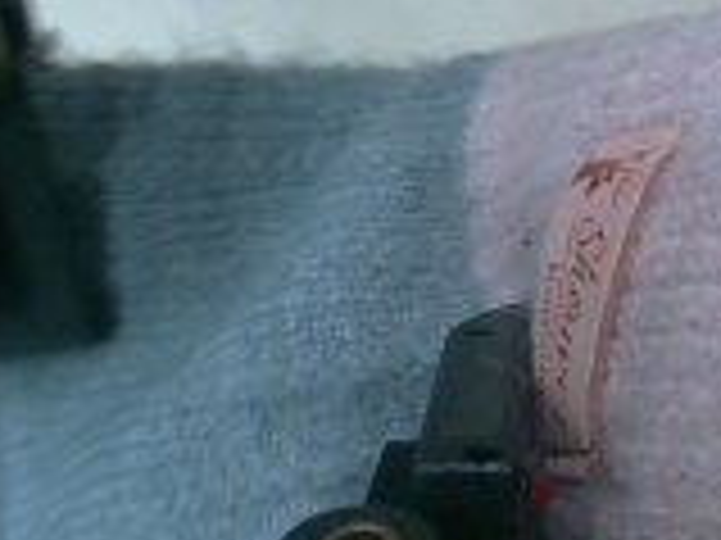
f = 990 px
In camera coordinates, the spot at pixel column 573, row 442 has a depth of 8.4 centimeters.
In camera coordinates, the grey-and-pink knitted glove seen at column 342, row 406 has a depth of 10.2 centimeters.
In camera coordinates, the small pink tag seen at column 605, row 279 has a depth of 8.7 centimeters.
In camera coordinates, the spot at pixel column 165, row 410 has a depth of 11.3 centimeters.
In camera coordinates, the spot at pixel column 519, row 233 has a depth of 10.1 centimeters.
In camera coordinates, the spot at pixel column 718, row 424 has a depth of 7.7 centimeters.
